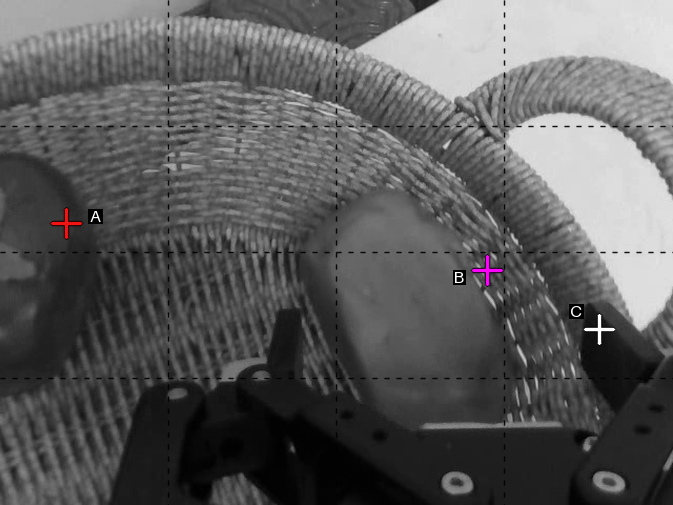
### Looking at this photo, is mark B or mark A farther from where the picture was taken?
mark B

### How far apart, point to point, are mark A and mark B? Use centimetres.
14.5 cm

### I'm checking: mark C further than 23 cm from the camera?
no

